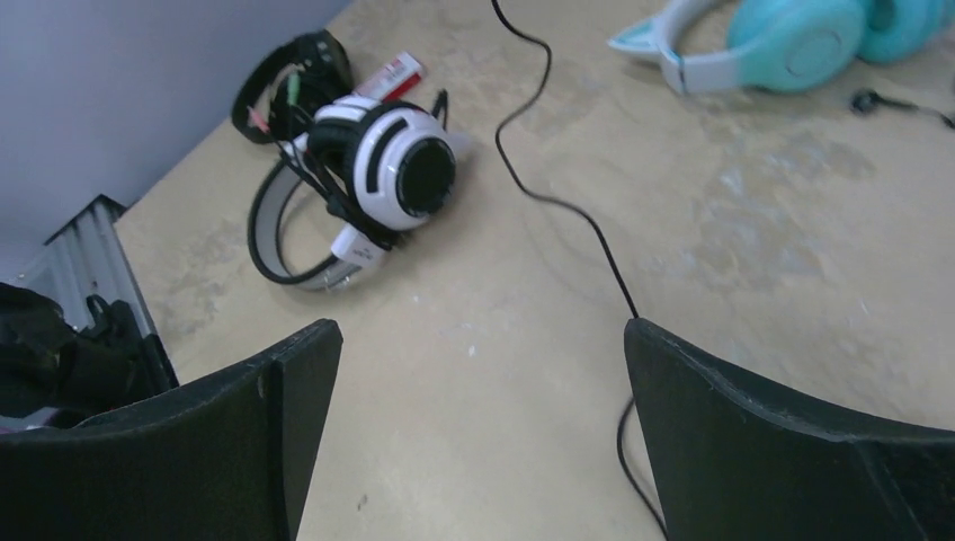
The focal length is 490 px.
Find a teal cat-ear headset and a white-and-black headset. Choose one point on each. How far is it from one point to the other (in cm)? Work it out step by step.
Teal cat-ear headset: pixel (797, 40), depth ~ 32.8 cm
White-and-black headset: pixel (386, 147), depth ~ 36.9 cm
Gap across the image ~ 29.4 cm
Depth gap = 36.9 - 32.8 = 4.1 cm
Total distance = sqrt(gap across the image**2 + depth gap**2) = sqrt(29.4**2 + 4.1**2) = 29.7 cm
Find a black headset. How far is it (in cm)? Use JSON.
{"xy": [313, 51], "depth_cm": 50.4}
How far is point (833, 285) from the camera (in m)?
0.314
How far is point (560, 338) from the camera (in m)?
0.361
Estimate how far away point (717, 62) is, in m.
0.355
